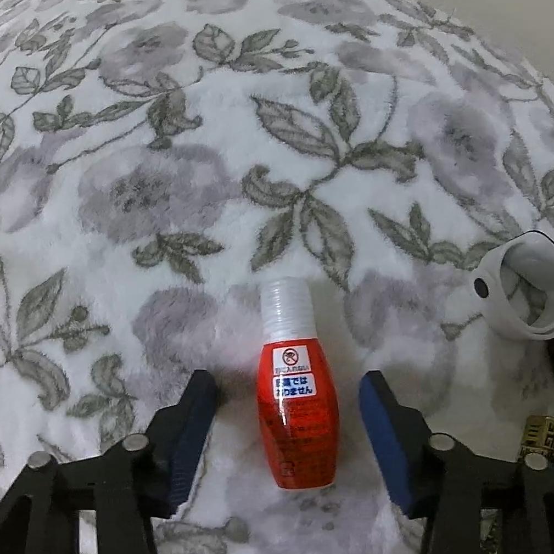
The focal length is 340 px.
- Can I get the width of the orange bottle?
Options: 4.7 inches | 2.2 inches | 1.0 inches
- 1.0 inches
- nearer the camera? the floral blanket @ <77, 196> or the orange bottle
Options: the floral blanket | the orange bottle
- the orange bottle
- Taking depth into account, what's the distance between the orange bottle @ <296, 394> and the floral blanket @ <77, 196>?
Options: 5.3 inches | 7.7 inches
- 5.3 inches
